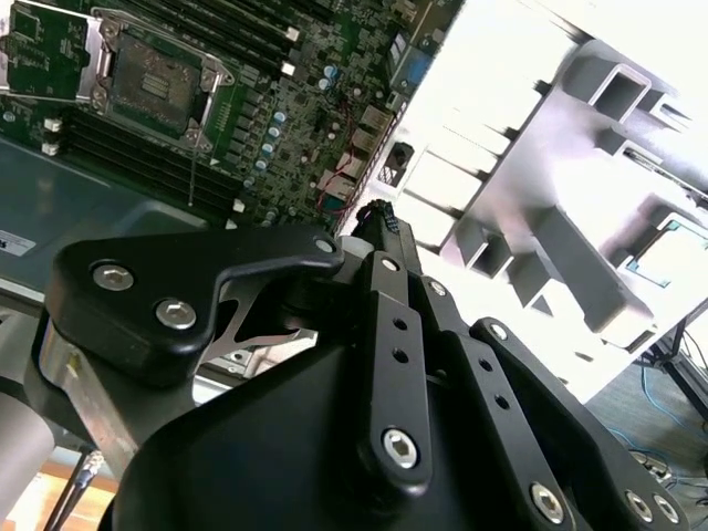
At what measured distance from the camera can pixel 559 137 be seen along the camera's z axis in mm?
345

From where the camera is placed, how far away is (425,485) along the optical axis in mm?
62

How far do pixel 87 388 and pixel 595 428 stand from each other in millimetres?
102

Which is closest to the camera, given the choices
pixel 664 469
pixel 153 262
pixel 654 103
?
pixel 153 262

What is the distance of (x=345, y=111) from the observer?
12.71 inches

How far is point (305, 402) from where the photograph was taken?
0.074 m

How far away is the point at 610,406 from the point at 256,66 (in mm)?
1882

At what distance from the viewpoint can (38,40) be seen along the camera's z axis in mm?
308

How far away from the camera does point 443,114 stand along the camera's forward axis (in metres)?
0.180

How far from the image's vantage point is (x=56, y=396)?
8.5 centimetres

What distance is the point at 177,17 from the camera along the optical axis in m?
0.295

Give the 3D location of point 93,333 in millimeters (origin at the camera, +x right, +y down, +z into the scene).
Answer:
(-42, 12, 71)

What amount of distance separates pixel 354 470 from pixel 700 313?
5.357 feet

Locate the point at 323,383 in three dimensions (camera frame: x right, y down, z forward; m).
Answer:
(-0.005, 0.022, 0.080)

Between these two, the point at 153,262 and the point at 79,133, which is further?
the point at 79,133

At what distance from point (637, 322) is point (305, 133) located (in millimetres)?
258

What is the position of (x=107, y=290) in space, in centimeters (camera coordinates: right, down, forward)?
(-4.1, 0.5, 7.3)

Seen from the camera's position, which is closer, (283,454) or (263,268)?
(283,454)

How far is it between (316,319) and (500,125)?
0.965 ft

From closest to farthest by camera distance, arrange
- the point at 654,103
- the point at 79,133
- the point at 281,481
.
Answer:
the point at 281,481
the point at 654,103
the point at 79,133

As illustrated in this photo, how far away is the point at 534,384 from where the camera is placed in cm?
10.5

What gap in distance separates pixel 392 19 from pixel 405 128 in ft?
0.505
